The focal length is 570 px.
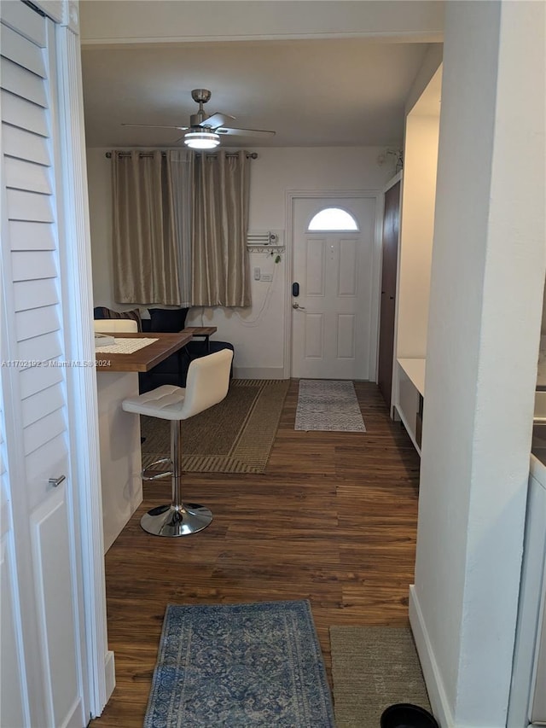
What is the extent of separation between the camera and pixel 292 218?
6.30 meters

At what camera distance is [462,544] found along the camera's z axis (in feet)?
5.09

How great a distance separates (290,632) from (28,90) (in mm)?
1971

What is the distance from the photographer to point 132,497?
3.21m

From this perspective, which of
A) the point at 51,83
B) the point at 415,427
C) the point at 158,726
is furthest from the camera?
the point at 415,427

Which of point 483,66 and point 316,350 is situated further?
point 316,350

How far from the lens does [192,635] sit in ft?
7.12

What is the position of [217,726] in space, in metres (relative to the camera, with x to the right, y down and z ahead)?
(-0.17, 1.10, 1.74)

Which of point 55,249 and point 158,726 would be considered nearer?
point 55,249

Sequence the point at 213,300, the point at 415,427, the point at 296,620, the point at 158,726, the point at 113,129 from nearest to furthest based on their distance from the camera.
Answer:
the point at 158,726 < the point at 296,620 < the point at 415,427 < the point at 113,129 < the point at 213,300

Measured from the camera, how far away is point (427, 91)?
357 centimetres

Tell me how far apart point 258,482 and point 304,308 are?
3211 mm

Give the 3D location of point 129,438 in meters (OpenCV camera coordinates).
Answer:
(-0.78, 0.40, 3.09)

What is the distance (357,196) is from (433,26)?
13.3ft

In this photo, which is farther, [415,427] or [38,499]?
[415,427]

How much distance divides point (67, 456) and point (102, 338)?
149 centimetres

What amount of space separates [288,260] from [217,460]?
3.03 m

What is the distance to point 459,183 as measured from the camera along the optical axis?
1656 millimetres

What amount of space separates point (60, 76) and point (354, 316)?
5.24 metres

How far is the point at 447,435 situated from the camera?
69.4 inches

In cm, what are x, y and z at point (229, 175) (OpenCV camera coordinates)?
(-46, -201, 609)

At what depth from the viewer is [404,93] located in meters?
4.20

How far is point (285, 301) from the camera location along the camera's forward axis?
6457 millimetres
